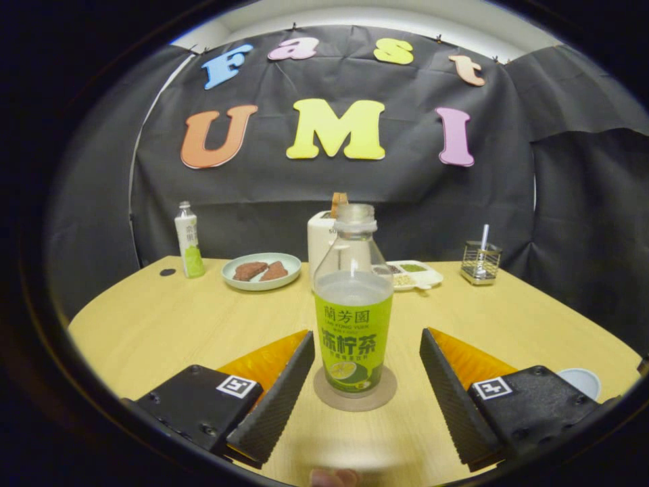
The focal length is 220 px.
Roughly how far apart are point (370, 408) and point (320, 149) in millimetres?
766

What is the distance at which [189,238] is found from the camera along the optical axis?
1.504ft

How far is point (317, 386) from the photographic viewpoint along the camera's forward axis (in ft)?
0.622

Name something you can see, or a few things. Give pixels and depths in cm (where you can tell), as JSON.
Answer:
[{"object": "pale cup", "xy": [580, 379]}, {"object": "wire holder", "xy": [479, 263]}, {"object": "clear bottle", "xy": [352, 304]}, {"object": "small divided white dish", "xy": [416, 273], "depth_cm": 47.5}, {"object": "wooden table", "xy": [157, 318]}, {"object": "white box-like appliance", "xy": [322, 244], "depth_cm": 40.4}]

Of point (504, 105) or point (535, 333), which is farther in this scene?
point (504, 105)

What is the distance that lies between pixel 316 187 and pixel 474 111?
772mm

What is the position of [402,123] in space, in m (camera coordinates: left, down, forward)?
(-0.257, -0.515, 0.649)

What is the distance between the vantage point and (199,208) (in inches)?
26.89

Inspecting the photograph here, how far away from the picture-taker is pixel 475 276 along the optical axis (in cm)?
41.5

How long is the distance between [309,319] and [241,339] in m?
0.123

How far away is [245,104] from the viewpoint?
0.625 metres

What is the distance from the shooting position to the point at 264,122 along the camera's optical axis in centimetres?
65.1

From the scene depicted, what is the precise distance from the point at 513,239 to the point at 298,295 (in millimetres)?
902

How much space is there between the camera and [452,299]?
36.4 centimetres

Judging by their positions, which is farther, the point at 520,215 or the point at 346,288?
the point at 520,215

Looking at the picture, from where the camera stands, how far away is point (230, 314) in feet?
1.131

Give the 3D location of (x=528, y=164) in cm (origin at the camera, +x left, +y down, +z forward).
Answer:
(-87.1, -43.3, 57.6)

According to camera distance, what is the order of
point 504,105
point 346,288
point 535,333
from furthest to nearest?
point 504,105, point 535,333, point 346,288
